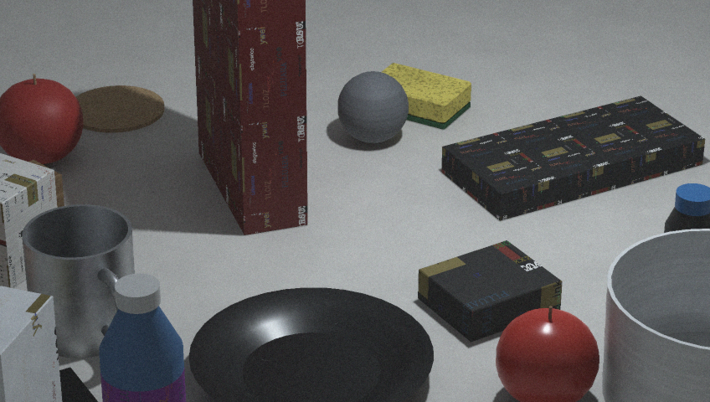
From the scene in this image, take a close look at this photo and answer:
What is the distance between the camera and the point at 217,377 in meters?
1.446

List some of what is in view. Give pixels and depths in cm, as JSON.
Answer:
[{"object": "sponge", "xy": [432, 95], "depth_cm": 183.0}, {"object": "bottle", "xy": [141, 347], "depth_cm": 127.5}]

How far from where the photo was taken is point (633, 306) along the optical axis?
58.39 inches

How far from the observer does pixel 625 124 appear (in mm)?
1778

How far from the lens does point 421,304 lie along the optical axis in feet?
5.118

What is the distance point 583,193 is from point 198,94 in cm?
35.8

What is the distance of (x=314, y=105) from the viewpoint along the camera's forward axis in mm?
1872

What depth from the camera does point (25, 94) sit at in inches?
67.99

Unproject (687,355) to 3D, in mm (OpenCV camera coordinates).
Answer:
(233, 108, 1344)

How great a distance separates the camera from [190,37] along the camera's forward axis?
2009mm

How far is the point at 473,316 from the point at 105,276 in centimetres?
28.8

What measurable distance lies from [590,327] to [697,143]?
296 millimetres

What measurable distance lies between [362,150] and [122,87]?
266mm

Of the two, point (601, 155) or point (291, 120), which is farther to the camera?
point (601, 155)

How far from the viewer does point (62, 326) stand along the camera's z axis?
58.20 inches

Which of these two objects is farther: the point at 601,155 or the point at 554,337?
the point at 601,155

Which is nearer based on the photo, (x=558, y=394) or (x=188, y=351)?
(x=558, y=394)

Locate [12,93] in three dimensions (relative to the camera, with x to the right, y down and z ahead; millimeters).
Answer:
(-309, -97, 1733)
